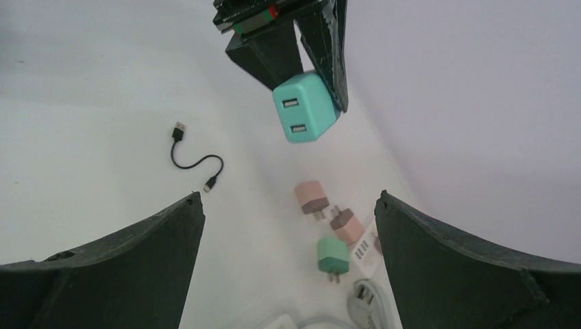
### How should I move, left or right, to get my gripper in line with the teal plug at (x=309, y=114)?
Right.

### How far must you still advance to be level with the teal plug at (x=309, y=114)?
6 centimeters.

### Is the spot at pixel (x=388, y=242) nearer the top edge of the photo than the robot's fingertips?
No.

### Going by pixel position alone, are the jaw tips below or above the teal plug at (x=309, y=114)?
Below.

